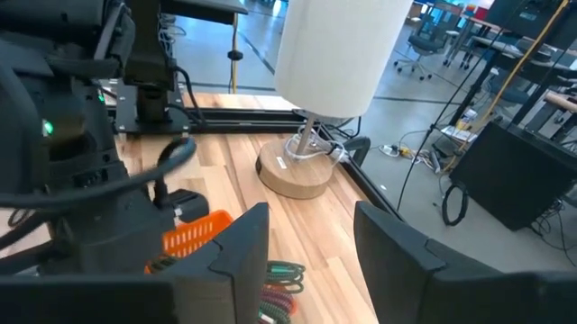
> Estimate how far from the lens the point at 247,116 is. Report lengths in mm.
667 mm.
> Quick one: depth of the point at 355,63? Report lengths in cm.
37.4 cm.
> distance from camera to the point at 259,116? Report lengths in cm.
68.0 cm.
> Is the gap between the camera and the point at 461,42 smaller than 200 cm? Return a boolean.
False
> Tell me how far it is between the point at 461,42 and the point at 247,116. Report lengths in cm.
547.9 cm.
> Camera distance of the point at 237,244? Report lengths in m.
0.070 m.
